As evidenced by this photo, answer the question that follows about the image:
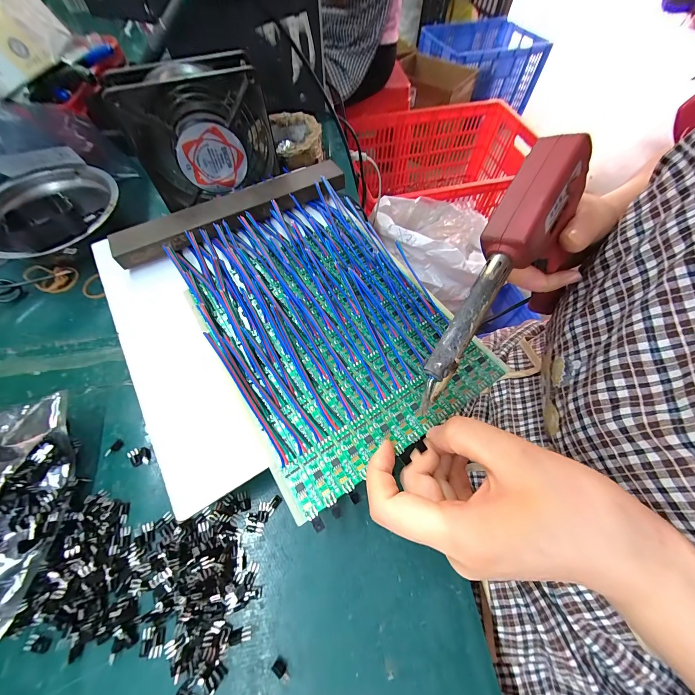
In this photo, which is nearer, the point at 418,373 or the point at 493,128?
the point at 418,373

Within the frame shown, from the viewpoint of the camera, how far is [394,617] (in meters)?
0.17

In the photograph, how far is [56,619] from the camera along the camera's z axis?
6.57 inches

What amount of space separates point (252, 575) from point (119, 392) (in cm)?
16.9

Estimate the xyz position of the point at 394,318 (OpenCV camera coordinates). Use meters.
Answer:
(0.036, -0.022, 0.224)

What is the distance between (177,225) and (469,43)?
2.63 metres

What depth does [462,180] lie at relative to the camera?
1392 mm

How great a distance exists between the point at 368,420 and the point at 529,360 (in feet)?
0.75

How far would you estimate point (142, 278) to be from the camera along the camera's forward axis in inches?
9.62

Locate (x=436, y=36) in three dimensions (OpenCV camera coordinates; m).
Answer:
(0.557, -1.949, 1.840)

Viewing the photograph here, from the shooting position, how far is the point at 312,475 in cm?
17.1

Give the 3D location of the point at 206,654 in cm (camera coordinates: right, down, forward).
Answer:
(-7.6, 16.5, 15.8)

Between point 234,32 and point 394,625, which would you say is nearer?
point 394,625

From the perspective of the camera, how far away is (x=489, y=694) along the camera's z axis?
15.6 centimetres

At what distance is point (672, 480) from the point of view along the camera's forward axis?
138 mm

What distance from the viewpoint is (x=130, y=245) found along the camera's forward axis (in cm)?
23.3

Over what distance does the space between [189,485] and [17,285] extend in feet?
0.89

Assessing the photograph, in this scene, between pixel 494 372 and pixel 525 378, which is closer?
pixel 494 372

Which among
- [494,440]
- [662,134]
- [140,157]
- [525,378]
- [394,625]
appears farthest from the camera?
[662,134]

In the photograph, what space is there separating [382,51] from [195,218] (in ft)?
3.93

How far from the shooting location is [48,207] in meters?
0.31

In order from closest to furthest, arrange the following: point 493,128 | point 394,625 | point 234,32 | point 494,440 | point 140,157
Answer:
point 494,440 → point 394,625 → point 140,157 → point 234,32 → point 493,128

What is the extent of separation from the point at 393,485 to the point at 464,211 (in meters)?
0.86
